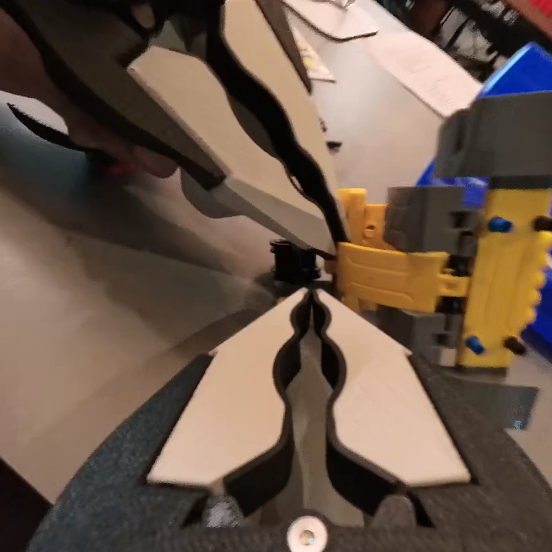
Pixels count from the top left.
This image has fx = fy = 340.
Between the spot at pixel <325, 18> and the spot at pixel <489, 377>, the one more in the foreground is the spot at pixel <489, 377>.
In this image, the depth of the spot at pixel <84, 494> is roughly 6 cm.
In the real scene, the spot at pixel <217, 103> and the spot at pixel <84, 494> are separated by 12 cm, point to point.
